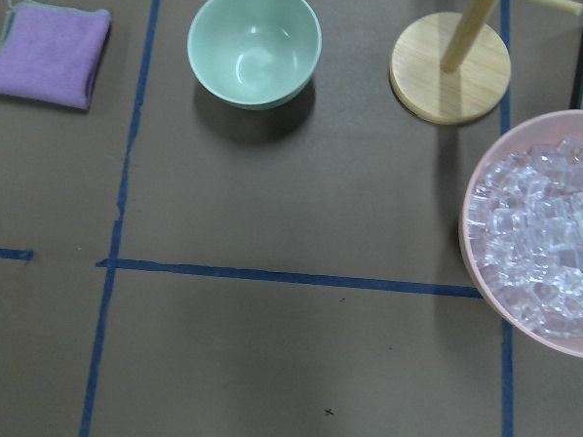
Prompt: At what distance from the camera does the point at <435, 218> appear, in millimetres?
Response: 463 mm.

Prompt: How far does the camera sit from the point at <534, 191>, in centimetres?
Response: 40.0 cm.

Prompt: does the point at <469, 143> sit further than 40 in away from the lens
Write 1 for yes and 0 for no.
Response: 0

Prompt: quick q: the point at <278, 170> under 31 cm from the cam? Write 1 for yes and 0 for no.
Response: 0

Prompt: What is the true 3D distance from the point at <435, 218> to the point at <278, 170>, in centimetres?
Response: 17.2 cm.

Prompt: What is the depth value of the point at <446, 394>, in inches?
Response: 16.9 in.

